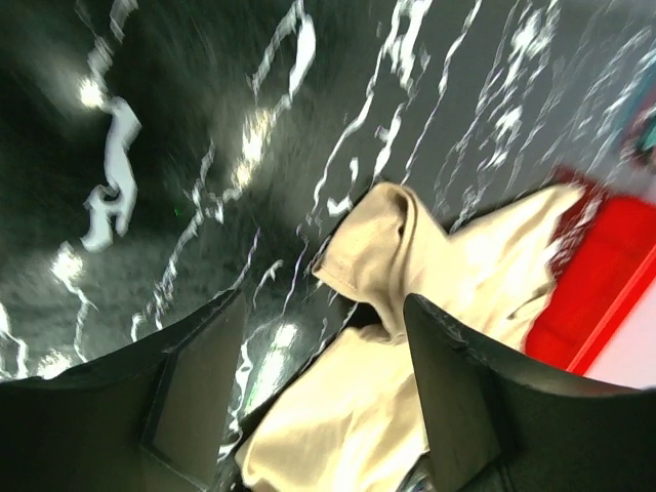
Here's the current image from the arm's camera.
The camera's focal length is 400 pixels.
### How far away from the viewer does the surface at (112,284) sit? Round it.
The camera depth at the surface at (112,284) is 0.15 m.

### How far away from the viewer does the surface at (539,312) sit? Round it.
The camera depth at the surface at (539,312) is 0.54 m.

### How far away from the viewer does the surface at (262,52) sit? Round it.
The camera depth at the surface at (262,52) is 0.14 m.

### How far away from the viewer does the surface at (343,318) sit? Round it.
The camera depth at the surface at (343,318) is 0.27 m.

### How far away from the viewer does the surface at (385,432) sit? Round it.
The camera depth at the surface at (385,432) is 0.39 m.

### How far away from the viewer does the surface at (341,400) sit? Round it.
The camera depth at the surface at (341,400) is 0.32 m.

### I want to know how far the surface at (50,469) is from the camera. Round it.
The surface at (50,469) appears at a camera distance of 0.05 m.

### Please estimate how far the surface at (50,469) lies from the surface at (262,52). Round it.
As the crow flies, the surface at (50,469) to the surface at (262,52) is 0.14 m.

